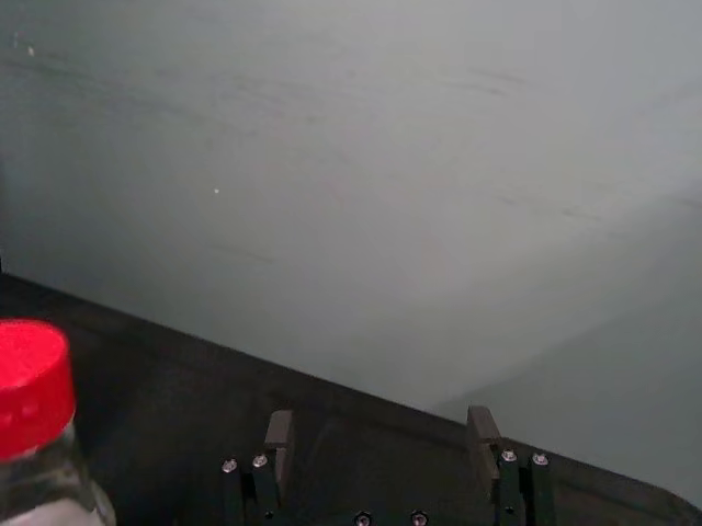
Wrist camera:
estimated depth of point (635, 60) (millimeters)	491
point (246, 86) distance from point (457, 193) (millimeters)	328
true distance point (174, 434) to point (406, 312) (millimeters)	431
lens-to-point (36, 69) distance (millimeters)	656
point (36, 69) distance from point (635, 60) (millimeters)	828
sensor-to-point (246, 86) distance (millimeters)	598
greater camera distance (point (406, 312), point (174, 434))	point (406, 312)
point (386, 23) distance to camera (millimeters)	531
